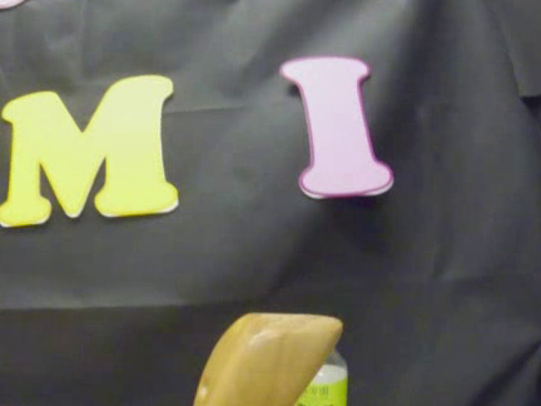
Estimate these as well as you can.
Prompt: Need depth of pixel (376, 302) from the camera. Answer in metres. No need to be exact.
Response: 0.66m

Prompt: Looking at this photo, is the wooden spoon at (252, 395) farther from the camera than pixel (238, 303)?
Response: No

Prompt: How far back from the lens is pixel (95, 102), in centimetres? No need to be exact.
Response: 72cm

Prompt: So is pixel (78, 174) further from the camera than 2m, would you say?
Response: No

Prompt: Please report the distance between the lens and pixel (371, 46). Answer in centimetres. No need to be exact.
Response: 73cm

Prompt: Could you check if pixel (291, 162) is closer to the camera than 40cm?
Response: No

